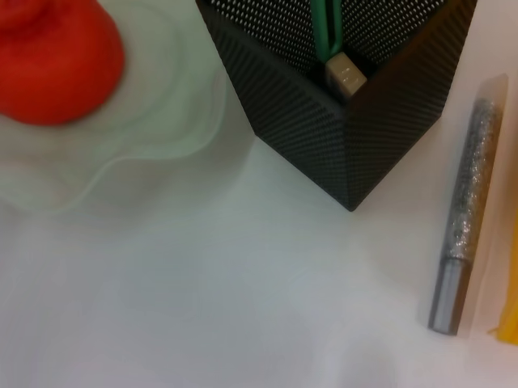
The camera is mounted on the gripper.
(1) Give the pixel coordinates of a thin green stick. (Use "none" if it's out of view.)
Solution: (324, 25)
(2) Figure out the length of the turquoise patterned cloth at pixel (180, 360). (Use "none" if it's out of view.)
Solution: none
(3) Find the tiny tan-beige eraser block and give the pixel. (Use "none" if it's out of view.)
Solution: (347, 73)
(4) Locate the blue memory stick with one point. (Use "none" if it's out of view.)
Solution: none
